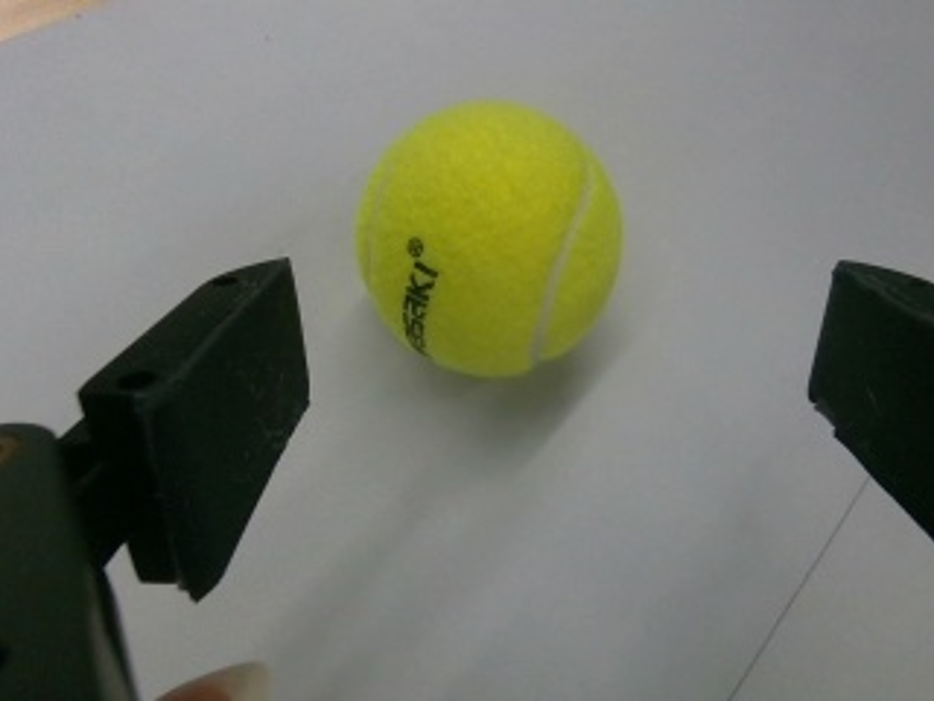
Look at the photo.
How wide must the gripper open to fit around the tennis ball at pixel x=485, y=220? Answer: 2.4 inches.
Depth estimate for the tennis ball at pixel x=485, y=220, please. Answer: 5.2 inches.
